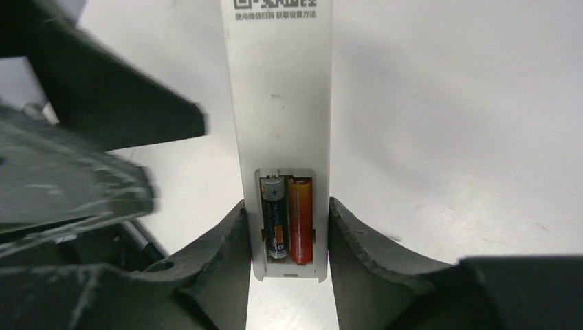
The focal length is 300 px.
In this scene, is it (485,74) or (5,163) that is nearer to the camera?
(5,163)

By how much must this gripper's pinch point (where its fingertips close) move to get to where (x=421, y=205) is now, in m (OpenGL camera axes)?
(0.111, -0.014, -0.099)

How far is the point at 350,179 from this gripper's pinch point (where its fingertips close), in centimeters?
13.5

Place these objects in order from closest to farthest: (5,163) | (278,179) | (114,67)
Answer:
(5,163)
(278,179)
(114,67)

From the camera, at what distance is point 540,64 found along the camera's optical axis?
0.705 feet

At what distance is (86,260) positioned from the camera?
0.347 m

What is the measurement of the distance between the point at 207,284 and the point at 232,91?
0.064 metres

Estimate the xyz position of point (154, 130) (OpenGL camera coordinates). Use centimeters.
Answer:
(-7.2, 1.9, -15.5)

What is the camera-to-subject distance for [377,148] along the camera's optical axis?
26.2cm

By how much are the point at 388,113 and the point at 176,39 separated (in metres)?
0.266

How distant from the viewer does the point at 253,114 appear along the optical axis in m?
0.104

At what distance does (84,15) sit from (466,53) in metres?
0.495

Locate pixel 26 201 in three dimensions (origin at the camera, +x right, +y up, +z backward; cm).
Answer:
(-6.8, -0.9, -7.5)

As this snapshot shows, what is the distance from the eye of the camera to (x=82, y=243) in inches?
14.01

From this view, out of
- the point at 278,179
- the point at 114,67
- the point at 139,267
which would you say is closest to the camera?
the point at 278,179

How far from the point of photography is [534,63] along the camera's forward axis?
216mm

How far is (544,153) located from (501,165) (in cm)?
2.7

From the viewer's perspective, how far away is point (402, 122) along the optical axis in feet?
0.832

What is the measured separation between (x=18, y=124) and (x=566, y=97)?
298 millimetres

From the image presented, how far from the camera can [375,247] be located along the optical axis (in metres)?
0.083

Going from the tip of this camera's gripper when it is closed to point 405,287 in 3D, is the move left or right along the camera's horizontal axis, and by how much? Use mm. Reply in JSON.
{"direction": "right", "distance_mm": 18}

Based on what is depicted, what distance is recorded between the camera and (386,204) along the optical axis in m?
0.260

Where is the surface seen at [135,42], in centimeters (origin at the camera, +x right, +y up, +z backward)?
(-20.3, 16.2, -38.2)

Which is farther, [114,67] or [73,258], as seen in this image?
[73,258]

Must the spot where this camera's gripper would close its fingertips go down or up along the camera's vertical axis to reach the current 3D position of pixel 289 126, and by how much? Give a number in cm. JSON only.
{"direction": "up", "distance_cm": 3.2}

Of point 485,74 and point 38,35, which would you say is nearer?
point 38,35

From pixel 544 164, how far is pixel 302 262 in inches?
7.99
